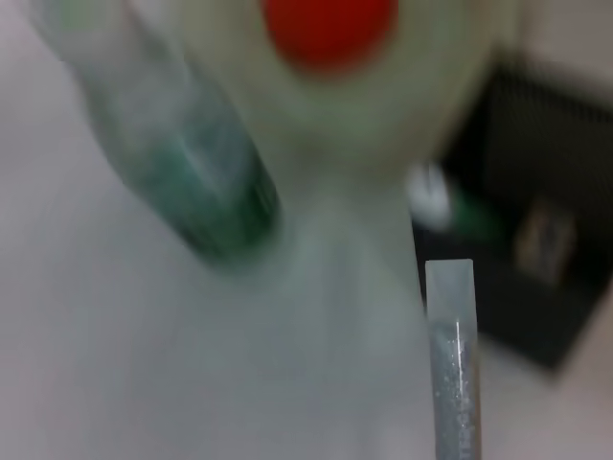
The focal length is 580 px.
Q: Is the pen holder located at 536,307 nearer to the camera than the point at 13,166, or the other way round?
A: The pen holder located at 536,307.
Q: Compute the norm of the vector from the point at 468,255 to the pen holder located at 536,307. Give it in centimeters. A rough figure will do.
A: Around 3cm.
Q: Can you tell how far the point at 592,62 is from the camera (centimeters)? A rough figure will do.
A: Around 36cm.
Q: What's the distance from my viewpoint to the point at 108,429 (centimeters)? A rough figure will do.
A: Around 33cm.
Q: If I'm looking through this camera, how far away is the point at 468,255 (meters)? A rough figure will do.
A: Around 0.22m.
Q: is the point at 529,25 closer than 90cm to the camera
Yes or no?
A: Yes.
